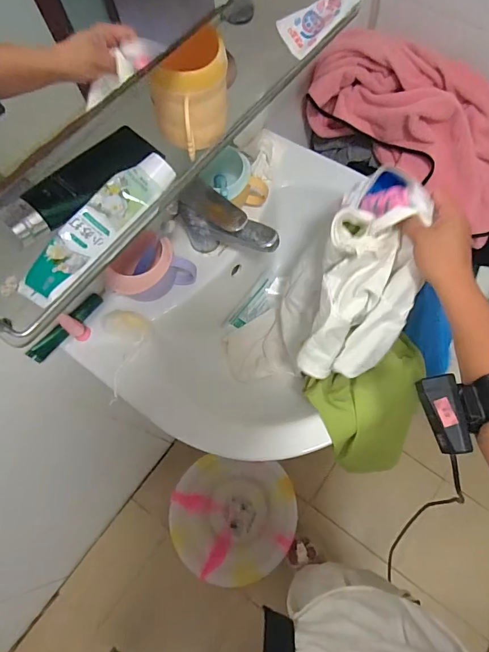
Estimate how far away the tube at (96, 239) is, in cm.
38.8
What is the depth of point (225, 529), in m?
1.08
